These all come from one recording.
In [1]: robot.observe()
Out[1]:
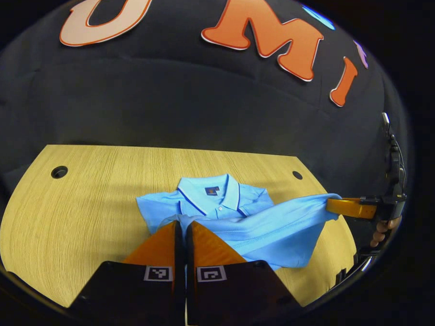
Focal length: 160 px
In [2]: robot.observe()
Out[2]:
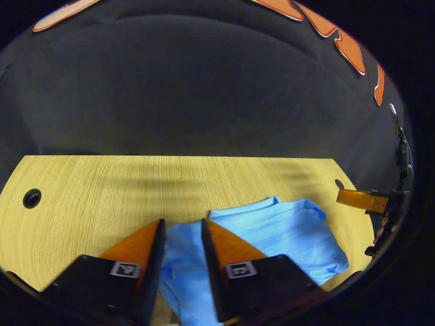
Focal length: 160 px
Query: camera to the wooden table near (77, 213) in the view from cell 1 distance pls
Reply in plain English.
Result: Roughly 8.0 inches.
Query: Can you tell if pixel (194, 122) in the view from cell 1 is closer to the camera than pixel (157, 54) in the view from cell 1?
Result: no
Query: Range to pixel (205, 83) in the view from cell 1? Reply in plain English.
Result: 13.3 inches from the camera.
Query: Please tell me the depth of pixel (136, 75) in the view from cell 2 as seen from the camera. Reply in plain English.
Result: The camera is 6.3 inches from pixel (136, 75) in the view from cell 2.
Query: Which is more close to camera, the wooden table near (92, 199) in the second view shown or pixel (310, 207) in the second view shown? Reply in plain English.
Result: The wooden table near (92, 199) in the second view shown, I think.
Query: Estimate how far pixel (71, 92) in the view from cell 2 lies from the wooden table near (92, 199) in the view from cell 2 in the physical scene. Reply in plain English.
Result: Looks like 8.4 inches.
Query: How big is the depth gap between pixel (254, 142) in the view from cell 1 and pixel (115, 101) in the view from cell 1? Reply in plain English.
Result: 9.8 inches behind.
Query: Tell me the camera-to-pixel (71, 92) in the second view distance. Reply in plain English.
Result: 5.4 inches or so.
